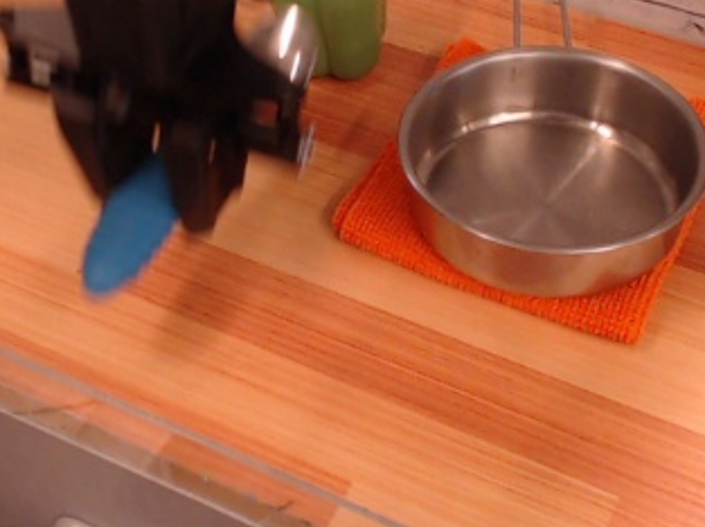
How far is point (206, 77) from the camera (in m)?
0.385
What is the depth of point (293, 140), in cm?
39.1
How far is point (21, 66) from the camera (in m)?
0.420
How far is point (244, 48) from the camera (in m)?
0.392
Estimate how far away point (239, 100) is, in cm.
38.0
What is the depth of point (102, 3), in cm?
36.9
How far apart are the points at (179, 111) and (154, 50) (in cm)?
3.1
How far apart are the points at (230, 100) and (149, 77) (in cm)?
2.4
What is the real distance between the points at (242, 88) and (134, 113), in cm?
4.6
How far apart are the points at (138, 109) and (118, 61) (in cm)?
2.7
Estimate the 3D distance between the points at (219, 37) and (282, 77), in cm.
2.6
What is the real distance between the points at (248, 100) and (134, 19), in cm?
3.9
